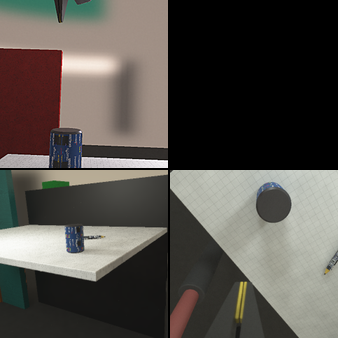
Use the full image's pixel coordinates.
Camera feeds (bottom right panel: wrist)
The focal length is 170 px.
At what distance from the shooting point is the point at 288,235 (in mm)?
495

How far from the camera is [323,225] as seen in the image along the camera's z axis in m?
0.48

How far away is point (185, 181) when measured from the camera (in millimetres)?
434

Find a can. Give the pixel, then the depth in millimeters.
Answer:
(272, 203), 346 millimeters

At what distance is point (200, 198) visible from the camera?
1.488ft

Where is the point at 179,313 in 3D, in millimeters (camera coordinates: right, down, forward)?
(-205, 164, 479)

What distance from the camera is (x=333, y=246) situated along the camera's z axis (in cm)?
50.8

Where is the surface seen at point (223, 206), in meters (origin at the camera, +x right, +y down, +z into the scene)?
(-0.082, -0.129, 0.461)

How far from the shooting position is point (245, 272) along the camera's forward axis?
0.56 m

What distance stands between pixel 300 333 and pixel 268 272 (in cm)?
33.3

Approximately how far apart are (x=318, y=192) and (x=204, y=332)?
2.06 meters

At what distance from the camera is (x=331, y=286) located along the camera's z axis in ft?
1.89

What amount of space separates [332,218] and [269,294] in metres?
0.32

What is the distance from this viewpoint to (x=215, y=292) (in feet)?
5.68
